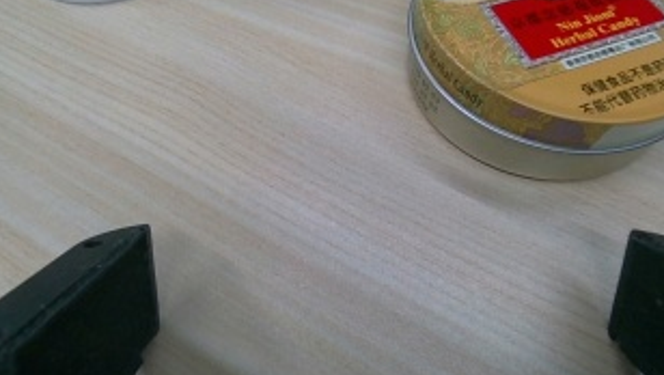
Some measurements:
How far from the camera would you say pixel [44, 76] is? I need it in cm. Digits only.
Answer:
13.1
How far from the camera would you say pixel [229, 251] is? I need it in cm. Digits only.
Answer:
10.5
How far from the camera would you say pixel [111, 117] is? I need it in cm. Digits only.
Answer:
12.4
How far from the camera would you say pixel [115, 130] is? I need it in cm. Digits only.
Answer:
12.2
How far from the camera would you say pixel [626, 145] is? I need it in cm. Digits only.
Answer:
9.9
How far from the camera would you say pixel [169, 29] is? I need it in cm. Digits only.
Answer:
13.9
